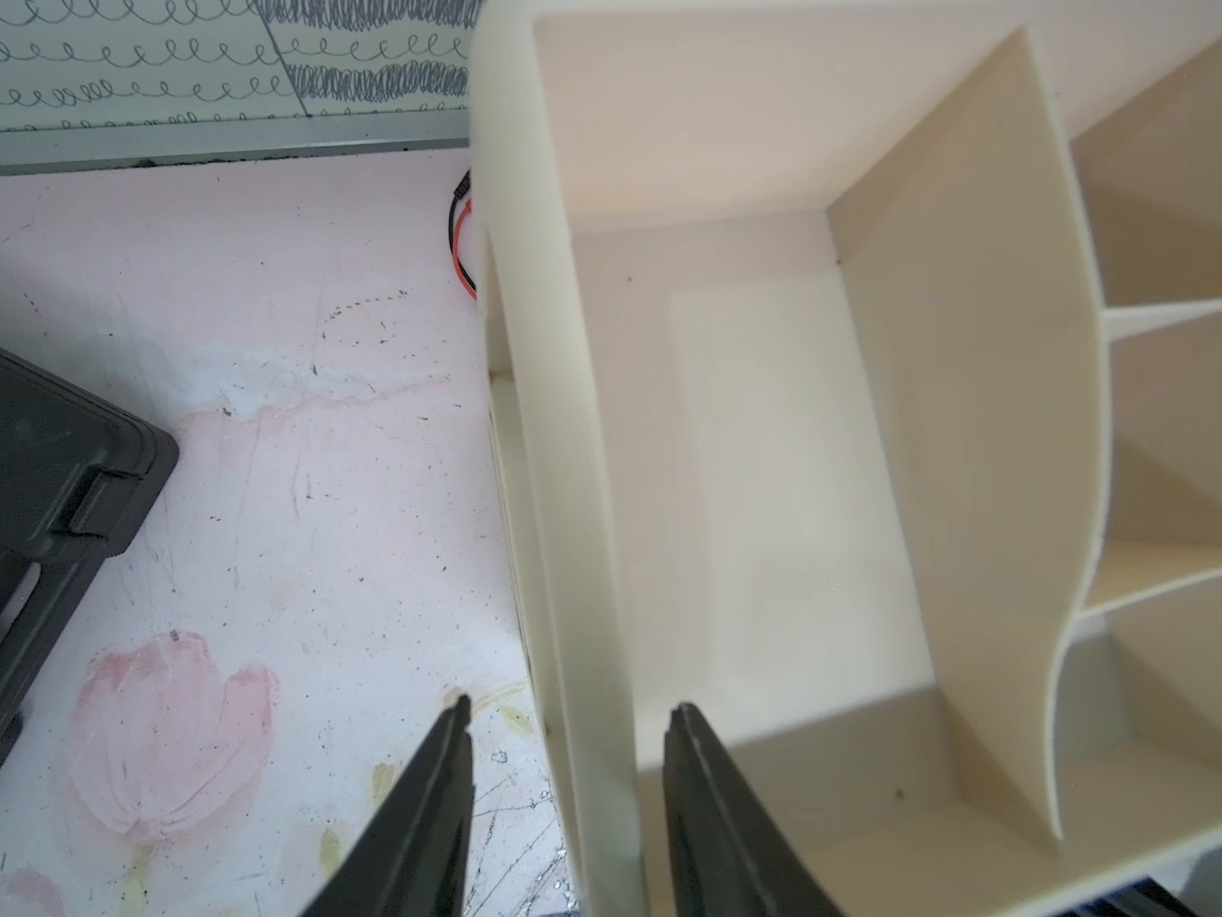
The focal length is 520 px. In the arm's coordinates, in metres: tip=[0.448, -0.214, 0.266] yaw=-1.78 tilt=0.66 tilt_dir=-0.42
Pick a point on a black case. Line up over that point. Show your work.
Black case: at (1, 472)
Where the gripper would land: (571, 738)
Error right in the image ≈ -0.244 m
Error up in the image ≈ 0.067 m
Image right, in the arm's axes = (cos(yaw), sin(yaw)) = (cos(-1.78), sin(-1.78)) = (-0.208, -0.978)
Image up, in the arm's axes = (-sin(yaw), cos(yaw)) = (0.978, -0.208)
Move = error right × image right + error up × image up = -0.244 × (-0.208, -0.978) + 0.067 × (0.978, -0.208) = (0.116, 0.225) m
Target = tip + move = (0.448, -0.214) + (0.116, 0.225) = (0.564, 0.011) m
Length of the move = √(0.116² + 0.225²) = 0.253 m
Already lined up (within 0.02 m)? 0.253 ≥ 0.02, so no
